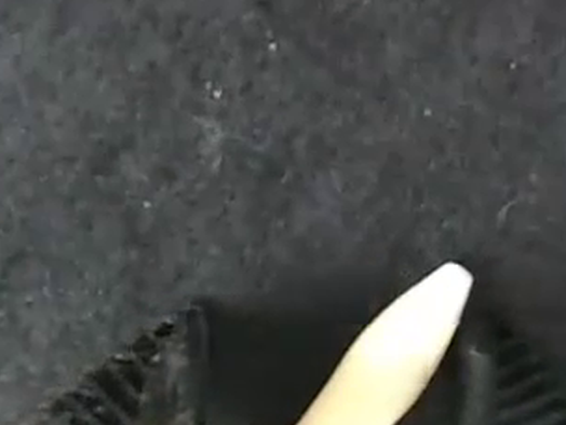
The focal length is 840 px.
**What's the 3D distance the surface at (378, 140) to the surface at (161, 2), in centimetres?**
About 3.3 centimetres

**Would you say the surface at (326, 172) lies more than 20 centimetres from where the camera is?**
No

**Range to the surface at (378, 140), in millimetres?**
About 113 millimetres

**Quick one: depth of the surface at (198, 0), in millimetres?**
About 106 millimetres

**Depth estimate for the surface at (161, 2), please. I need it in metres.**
About 0.106 metres

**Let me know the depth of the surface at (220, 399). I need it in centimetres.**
About 12.9 centimetres

